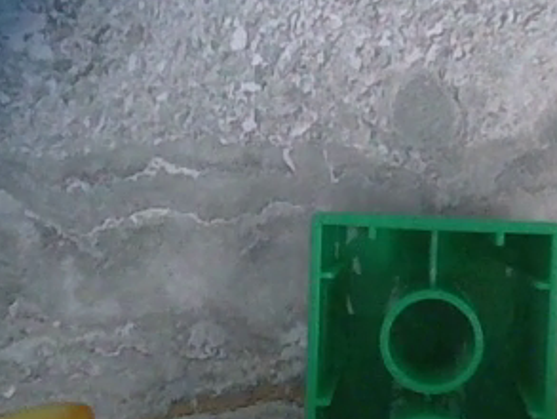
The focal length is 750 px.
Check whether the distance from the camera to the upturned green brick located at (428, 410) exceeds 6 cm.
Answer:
yes
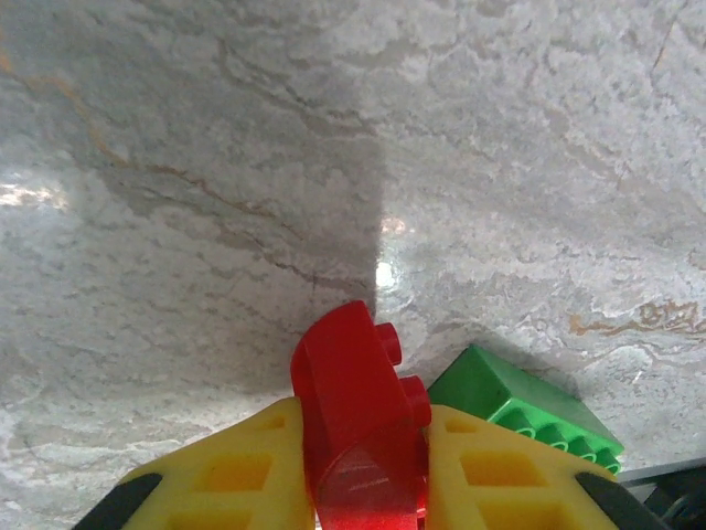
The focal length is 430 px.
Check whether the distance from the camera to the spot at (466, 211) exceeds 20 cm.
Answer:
no
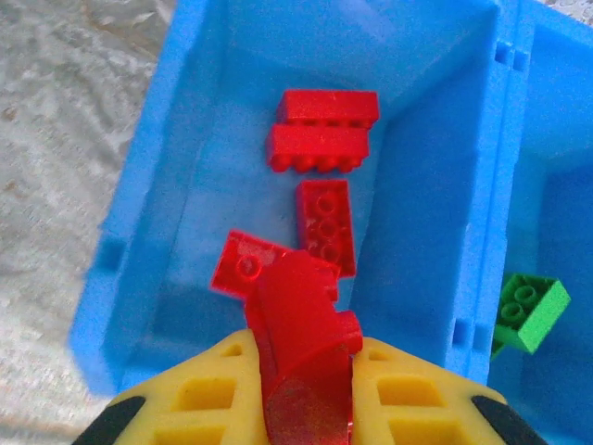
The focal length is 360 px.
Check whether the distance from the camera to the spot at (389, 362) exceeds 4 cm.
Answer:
yes
